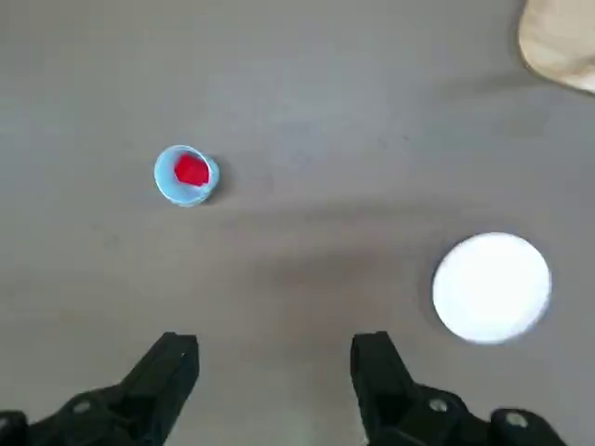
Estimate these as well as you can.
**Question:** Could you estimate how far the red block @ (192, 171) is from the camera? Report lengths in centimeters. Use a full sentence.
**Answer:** The depth of the red block @ (192, 171) is 51.7 cm.

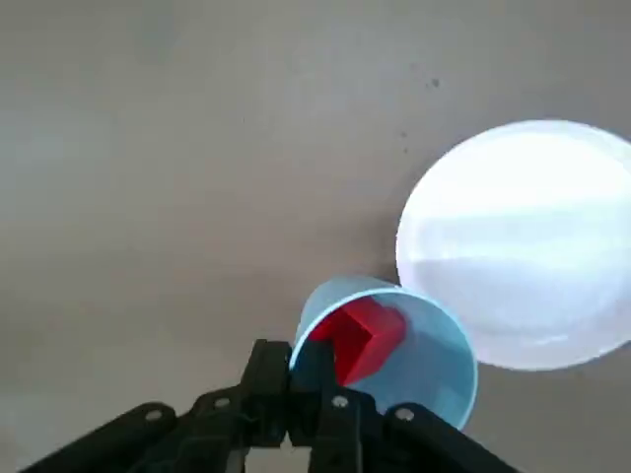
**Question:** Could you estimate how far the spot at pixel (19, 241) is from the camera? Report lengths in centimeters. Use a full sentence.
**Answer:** The depth of the spot at pixel (19, 241) is 43.1 cm.

